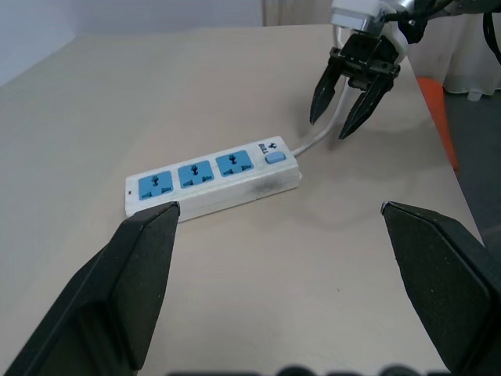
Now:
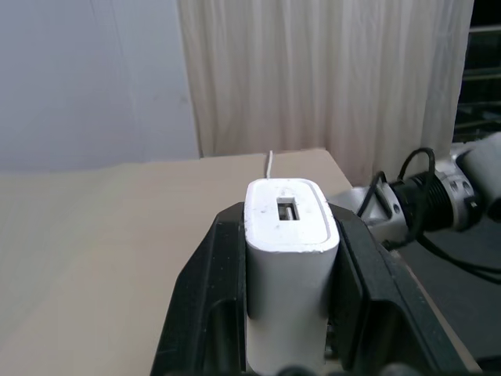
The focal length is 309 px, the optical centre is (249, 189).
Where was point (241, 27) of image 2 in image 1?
out of view
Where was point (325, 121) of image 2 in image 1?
out of view
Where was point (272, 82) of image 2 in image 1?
out of view
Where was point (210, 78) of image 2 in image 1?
out of view
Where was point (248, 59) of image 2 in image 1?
out of view
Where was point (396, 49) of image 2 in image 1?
out of view
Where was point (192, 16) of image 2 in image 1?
out of view
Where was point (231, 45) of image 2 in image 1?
out of view
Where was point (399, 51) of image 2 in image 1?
out of view
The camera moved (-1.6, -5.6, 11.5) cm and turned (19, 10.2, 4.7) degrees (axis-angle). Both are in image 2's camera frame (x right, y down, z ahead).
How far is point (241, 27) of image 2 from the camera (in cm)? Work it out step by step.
Same point in image 1: out of view, so can't triangulate
Depth ≈ 114.3 cm
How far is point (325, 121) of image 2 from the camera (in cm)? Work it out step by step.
Same point in image 1: out of view, so can't triangulate
Depth ≈ 132.8 cm
